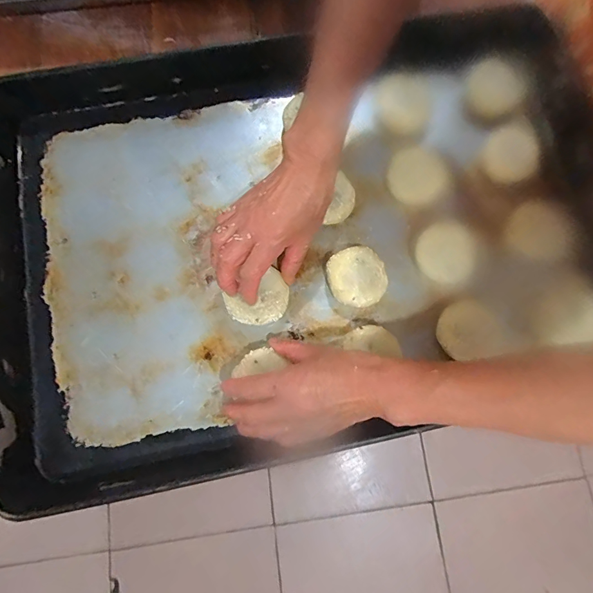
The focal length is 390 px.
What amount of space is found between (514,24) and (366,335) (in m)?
0.379

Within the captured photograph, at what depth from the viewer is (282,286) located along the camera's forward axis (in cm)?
37.8

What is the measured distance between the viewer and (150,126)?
414 mm

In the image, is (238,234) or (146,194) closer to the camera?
(238,234)

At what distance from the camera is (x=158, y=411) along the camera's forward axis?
371mm

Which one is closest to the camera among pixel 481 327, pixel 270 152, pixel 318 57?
pixel 318 57

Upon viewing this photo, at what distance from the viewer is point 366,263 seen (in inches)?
14.80

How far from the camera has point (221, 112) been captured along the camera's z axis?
0.422 meters

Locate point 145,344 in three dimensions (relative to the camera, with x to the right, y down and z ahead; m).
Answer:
(-0.145, 0.046, 0.382)

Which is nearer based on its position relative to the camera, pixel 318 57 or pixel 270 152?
pixel 318 57

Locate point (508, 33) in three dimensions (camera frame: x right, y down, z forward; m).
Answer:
(0.234, -0.290, 0.408)

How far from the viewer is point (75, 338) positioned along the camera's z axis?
0.378 m

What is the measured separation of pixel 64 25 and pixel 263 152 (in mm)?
347

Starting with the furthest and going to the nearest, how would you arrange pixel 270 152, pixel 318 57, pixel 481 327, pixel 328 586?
pixel 328 586
pixel 270 152
pixel 481 327
pixel 318 57

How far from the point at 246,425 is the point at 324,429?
66 mm

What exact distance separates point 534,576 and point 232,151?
1.269 meters

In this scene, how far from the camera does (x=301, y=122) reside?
320mm

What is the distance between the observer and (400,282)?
1.308 ft

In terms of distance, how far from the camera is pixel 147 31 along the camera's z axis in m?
0.494

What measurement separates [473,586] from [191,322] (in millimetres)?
1152

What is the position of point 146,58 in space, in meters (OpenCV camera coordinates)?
(-0.148, -0.235, 0.376)

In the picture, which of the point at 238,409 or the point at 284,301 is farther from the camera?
the point at 284,301

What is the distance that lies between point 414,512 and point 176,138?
1187 mm
